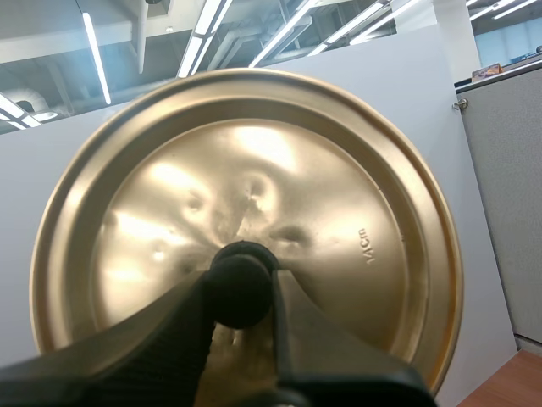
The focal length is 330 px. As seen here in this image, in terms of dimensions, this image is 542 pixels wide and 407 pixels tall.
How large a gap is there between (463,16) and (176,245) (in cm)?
516.7

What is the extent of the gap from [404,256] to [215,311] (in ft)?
0.278

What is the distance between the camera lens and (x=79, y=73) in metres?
3.911

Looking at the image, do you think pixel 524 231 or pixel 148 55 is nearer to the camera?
pixel 524 231

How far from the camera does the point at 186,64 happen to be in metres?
4.277

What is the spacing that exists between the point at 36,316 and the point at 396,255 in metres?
0.158

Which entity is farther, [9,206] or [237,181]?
[9,206]

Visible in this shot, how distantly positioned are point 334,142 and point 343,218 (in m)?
0.035

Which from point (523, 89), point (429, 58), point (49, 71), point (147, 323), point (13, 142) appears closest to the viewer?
point (147, 323)

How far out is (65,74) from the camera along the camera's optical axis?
3.876 meters

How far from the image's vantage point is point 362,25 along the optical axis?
4.532 metres

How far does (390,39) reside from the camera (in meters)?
0.600

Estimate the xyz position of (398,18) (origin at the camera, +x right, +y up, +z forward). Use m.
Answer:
(1.553, 2.365, 4.179)

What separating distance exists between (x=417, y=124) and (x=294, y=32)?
4.453m

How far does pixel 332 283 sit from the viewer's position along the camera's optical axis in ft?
0.474

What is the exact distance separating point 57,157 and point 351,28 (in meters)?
4.890

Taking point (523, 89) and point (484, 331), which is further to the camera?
point (484, 331)

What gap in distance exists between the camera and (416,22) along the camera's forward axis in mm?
4006

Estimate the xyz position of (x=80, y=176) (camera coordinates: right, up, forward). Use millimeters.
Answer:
(-88, 12, 146)

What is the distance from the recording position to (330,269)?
0.145 metres

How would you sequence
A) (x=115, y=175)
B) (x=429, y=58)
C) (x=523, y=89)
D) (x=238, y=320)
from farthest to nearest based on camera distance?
1. (x=429, y=58)
2. (x=523, y=89)
3. (x=115, y=175)
4. (x=238, y=320)

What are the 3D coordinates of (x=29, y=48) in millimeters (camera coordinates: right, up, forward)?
(-2571, 1598, 3385)

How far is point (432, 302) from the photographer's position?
13.8cm
